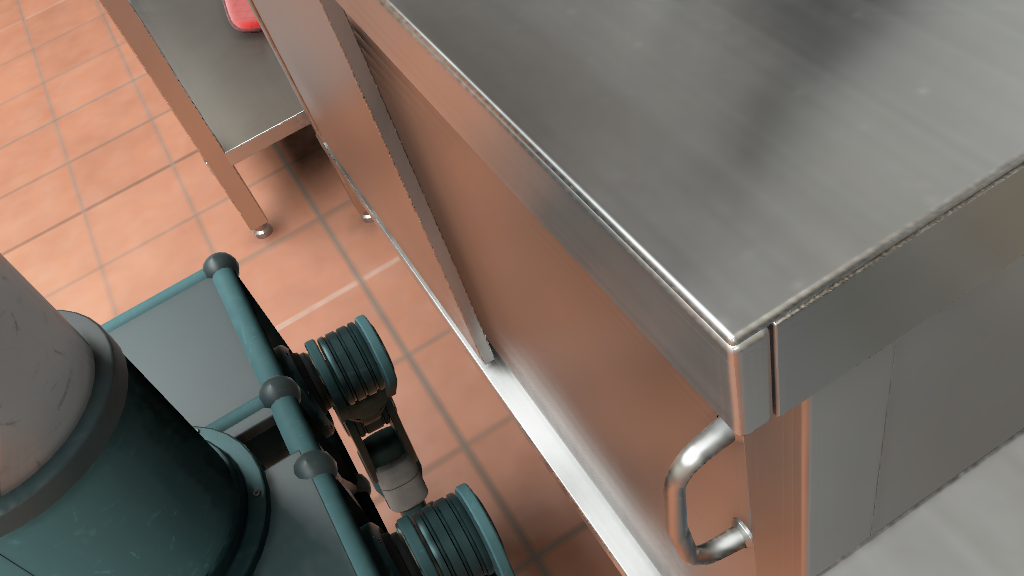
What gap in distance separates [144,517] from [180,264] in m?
1.183

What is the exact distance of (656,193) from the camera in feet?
0.777

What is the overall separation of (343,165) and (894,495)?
114.6 centimetres

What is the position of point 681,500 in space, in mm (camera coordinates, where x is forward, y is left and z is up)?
(435, -81, -102)

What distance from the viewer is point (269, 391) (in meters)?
0.757

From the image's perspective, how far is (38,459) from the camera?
20.24 inches

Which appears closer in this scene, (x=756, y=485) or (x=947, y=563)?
(x=947, y=563)

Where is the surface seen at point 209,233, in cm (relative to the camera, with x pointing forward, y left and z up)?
(171.9, 57.4, 10.3)

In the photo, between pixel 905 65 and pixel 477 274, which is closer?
pixel 905 65

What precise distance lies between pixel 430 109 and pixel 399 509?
58.5 cm

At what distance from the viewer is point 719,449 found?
0.421m

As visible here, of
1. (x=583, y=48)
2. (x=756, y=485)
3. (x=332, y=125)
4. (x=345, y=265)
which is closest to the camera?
(x=583, y=48)

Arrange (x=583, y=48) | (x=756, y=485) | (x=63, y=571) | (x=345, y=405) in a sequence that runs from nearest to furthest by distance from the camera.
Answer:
(x=583, y=48) < (x=756, y=485) < (x=63, y=571) < (x=345, y=405)

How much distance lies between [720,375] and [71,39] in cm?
256.0

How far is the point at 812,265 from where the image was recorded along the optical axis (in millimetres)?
210

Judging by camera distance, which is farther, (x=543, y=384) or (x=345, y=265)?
(x=345, y=265)

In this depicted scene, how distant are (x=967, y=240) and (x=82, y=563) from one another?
0.534 metres

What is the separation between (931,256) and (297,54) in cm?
100.2

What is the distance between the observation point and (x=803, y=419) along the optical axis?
10.91 inches

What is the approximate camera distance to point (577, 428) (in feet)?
2.825

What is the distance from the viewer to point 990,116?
22.6 centimetres

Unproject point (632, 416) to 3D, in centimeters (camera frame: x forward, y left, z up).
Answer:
(61.6, -8.2, -8.7)

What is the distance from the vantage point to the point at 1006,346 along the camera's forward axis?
32.4 cm
